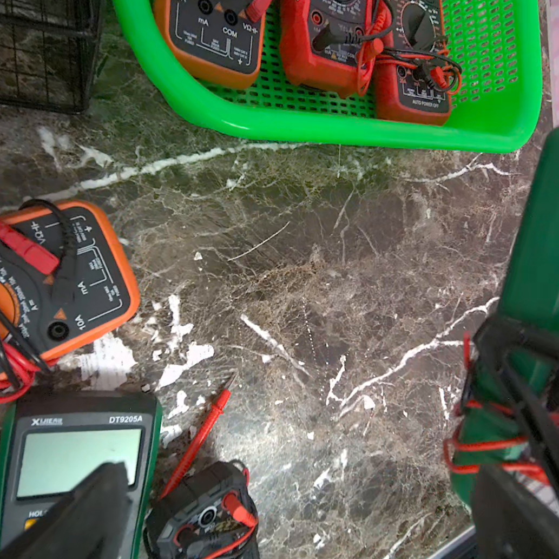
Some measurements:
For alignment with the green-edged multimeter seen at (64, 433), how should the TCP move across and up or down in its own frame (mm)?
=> Left by 141 mm, then down by 88 mm.
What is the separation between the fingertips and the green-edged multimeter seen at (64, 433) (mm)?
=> About 191 mm.
